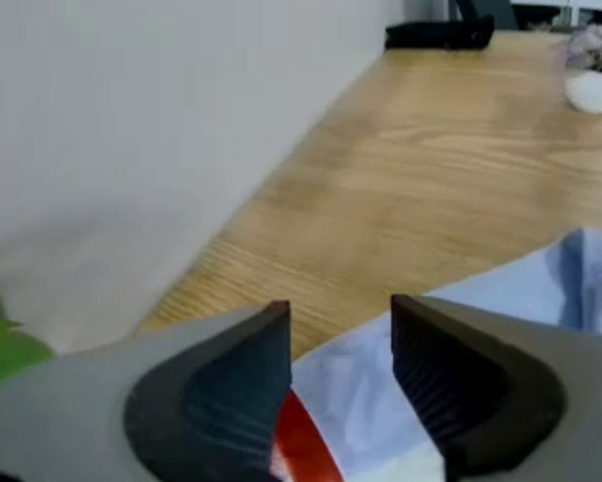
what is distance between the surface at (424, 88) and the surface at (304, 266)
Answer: Approx. 26.2 centimeters
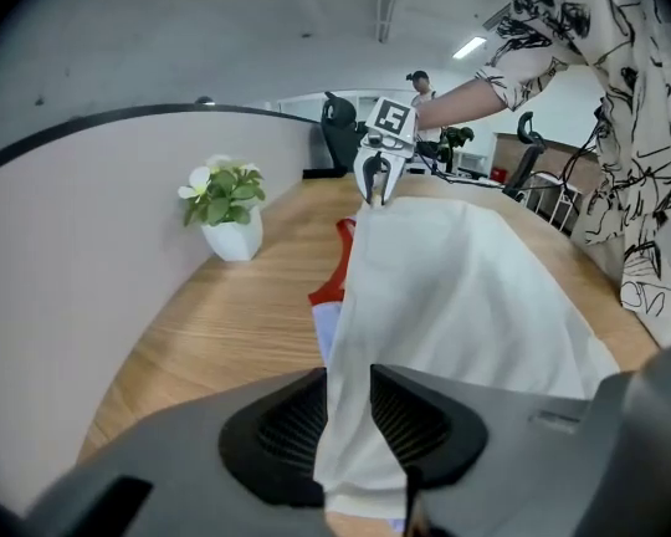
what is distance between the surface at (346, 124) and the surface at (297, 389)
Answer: Approx. 122.6 centimeters
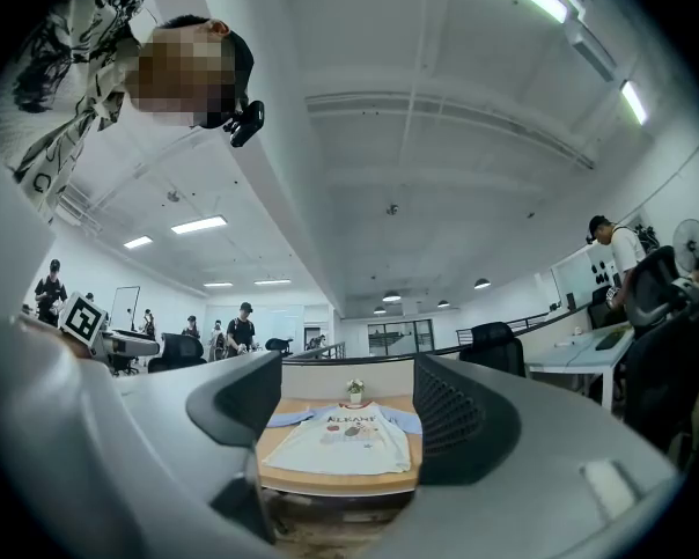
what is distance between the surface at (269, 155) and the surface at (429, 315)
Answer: Approx. 732.7 centimeters
